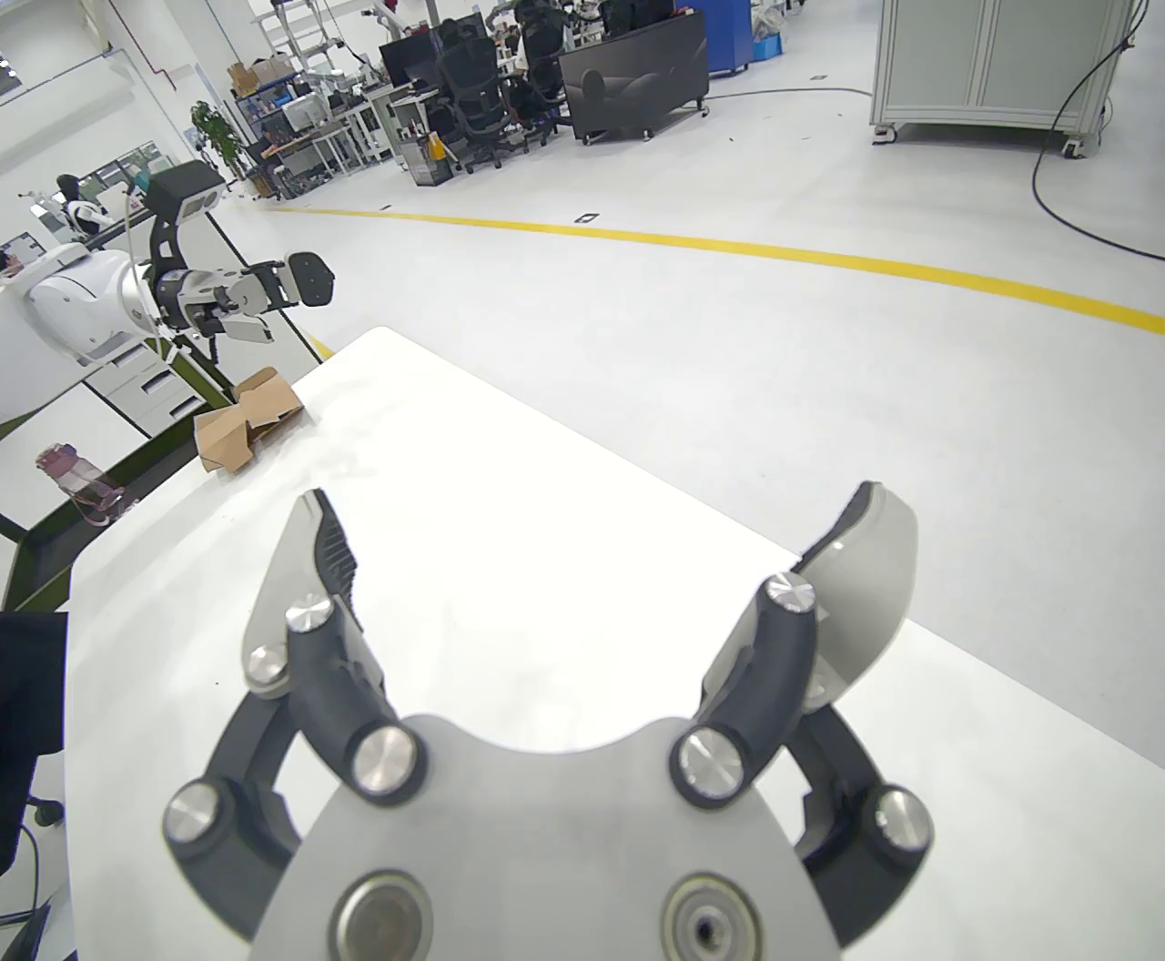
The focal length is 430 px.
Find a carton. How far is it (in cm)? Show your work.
Position in the image: (224, 435)
Endpoints: (199, 457), (291, 386)
Apparent size = √((291 - 199)² + (457 - 386)²) = 116 px
Physical size ≈ 14.9 cm
Distance = focal length × physical size / apparent size = 430 × 14.9 / 116 = 55.2 cm
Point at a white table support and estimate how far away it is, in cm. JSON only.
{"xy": [543, 595], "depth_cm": 34.4}
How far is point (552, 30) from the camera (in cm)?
257.3
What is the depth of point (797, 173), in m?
2.127
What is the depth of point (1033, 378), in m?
1.030
